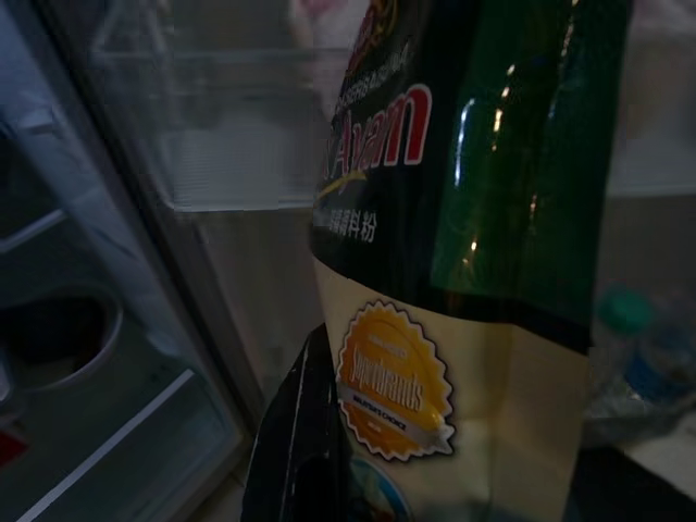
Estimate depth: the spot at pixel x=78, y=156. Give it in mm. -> About 320 mm.
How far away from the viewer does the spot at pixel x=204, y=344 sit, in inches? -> About 19.4 in.
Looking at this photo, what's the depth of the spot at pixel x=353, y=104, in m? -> About 0.074 m.
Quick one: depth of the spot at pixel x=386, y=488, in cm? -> About 6.3 cm.
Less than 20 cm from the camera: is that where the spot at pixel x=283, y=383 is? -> Yes.
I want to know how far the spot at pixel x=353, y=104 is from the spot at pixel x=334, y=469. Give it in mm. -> About 58 mm.
